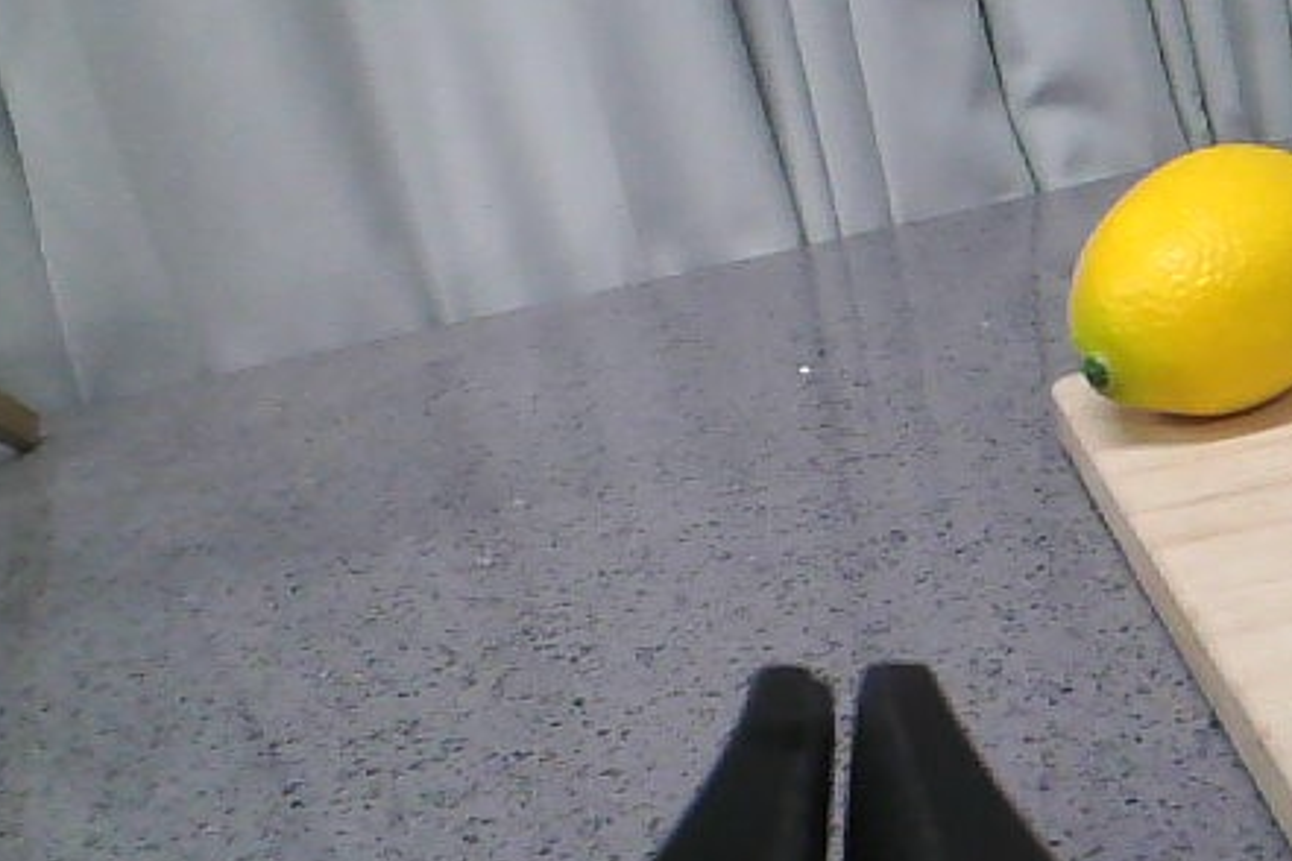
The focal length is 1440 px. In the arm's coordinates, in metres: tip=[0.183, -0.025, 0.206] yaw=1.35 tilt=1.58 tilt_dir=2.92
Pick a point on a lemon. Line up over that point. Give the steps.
Lemon: pixel (1217, 282)
Spot straight below the gripper: below the image
Offset right in the image ≈ 0.089 m
Offset up in the image ≈ 0.239 m
Image right, in the arm's axes = (cos(yaw), sin(yaw)) = (cos(1.35), sin(1.35)) = (0.219, 0.976)
Image up, in the arm's axes = (-sin(yaw), cos(yaw)) = (-0.976, 0.219)
Move = offset right × image right + offset up × image up = 0.089 × (0.219, 0.976) + 0.239 × (-0.976, 0.219) = (-0.214, 0.139) m
Goal = tip + move = (0.183, -0.025) + (-0.214, 0.139) = (-0.031, 0.114) m
Length of the move = √((-0.214)² + 0.139²) = 0.255 m
Lined up before moving (within 0.02 m)? 0.255 ≥ 0.02, so no
